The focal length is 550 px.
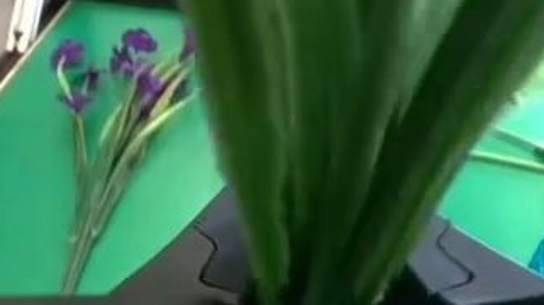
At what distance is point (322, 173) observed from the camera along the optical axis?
68 mm

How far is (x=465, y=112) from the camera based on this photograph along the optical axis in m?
0.063

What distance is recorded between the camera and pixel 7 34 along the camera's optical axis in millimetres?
557

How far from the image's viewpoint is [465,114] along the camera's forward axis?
0.205ft

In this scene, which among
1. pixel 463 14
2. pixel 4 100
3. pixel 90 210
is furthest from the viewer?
pixel 4 100

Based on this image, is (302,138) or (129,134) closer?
(302,138)

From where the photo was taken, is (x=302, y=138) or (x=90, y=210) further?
(x=90, y=210)

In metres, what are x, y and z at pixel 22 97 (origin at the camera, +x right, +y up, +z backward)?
(-0.224, 0.050, -0.488)

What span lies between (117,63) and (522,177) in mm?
370

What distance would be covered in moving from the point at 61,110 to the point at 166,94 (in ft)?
0.312

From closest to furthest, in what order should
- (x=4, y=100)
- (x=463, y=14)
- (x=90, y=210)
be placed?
(x=463, y=14) < (x=90, y=210) < (x=4, y=100)

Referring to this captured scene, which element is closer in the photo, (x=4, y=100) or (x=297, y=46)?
(x=297, y=46)

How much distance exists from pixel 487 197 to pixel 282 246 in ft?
1.355

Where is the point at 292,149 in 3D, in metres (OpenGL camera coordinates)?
(0.002, 0.000, -0.066)

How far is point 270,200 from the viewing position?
6.9cm

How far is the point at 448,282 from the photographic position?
0.064 metres

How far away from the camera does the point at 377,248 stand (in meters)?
0.070

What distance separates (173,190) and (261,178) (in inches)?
14.41

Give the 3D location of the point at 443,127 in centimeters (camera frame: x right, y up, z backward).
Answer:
(1.9, 0.3, -6.3)

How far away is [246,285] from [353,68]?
2.7cm

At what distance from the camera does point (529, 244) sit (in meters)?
0.418

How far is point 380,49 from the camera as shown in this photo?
62mm

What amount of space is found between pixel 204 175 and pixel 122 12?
262mm
